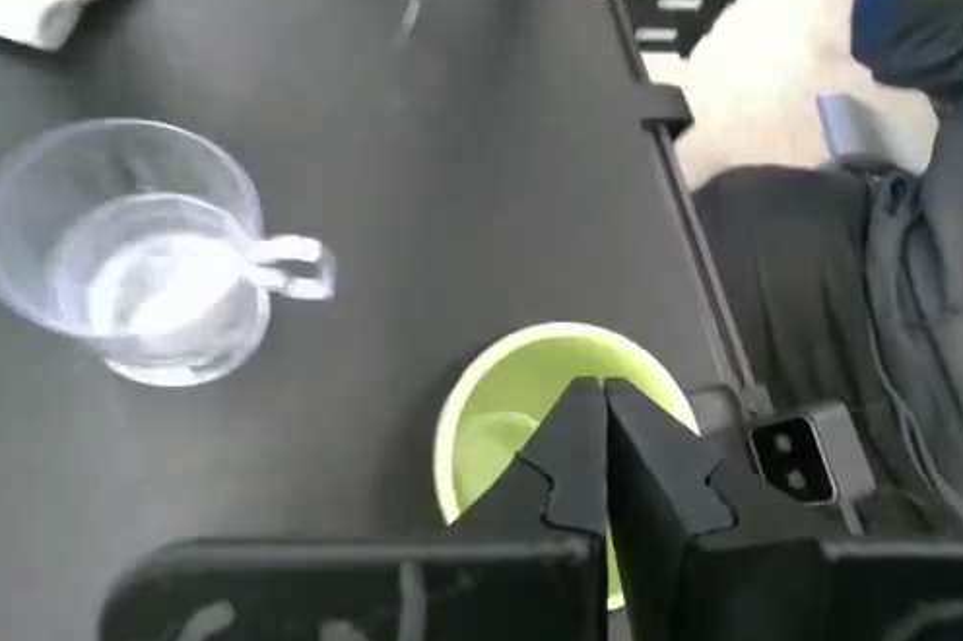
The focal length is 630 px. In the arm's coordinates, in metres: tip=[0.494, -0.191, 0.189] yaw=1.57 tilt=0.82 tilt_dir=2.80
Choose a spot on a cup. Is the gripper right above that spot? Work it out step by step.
Cup: at (127, 255)
Going straight down, the gripper lands at: (417, 514)
Offset right in the image ≈ -0.128 m
Offset up in the image ≈ 0.088 m
Image right, in the arm's axes = (cos(yaw), sin(yaw)) = (cos(1.57), sin(1.57)) = (0.001, 1.000)
Image up, in the arm's axes = (-sin(yaw), cos(yaw)) = (-1.000, 0.001)
Move = offset right × image right + offset up × image up = -0.128 × (0.001, 1.000) + 0.088 × (-1.000, 0.001) = (-0.088, -0.128) m
Target = tip + move = (0.494, -0.191) + (-0.088, -0.128) = (0.406, -0.319) m
Length of the move = √((-0.088)² + (-0.128)²) = 0.155 m
Lined up (within 0.02 m)? 0.155 ≥ 0.02, so no
